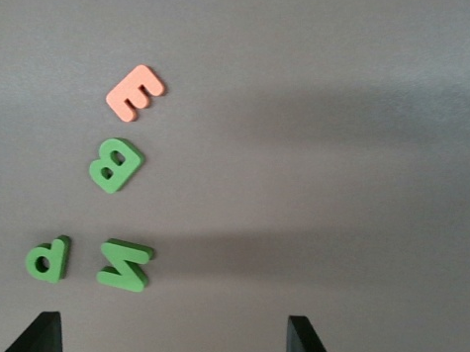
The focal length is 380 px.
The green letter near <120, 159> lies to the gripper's left.
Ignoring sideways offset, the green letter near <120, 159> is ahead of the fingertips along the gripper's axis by 3.3in.
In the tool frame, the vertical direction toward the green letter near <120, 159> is up.
